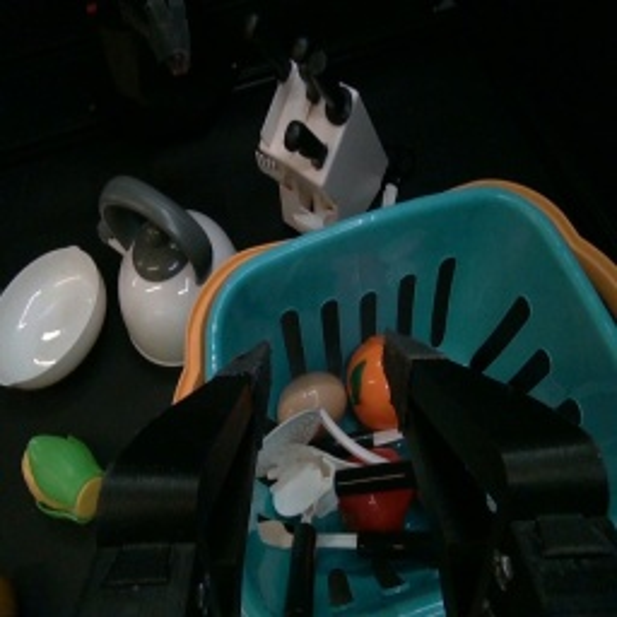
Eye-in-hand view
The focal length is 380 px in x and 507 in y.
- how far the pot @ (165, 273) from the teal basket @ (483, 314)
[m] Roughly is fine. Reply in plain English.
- The distance separating the pot @ (165, 273) and the teal basket @ (483, 314) is roughly 0.26 meters.
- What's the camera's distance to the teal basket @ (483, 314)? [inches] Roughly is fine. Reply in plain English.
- The z-distance from the camera to the teal basket @ (483, 314) is 11 inches.
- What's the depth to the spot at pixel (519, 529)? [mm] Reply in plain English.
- Seen from the camera, the spot at pixel (519, 529) lies at a depth of 71 millimeters.
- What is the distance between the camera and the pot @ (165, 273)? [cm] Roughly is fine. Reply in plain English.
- The pot @ (165, 273) has a depth from the camera of 32 centimeters.
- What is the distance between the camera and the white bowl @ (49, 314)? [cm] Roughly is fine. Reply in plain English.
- The depth of the white bowl @ (49, 314) is 38 centimeters.
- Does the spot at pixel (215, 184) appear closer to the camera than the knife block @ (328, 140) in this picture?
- no
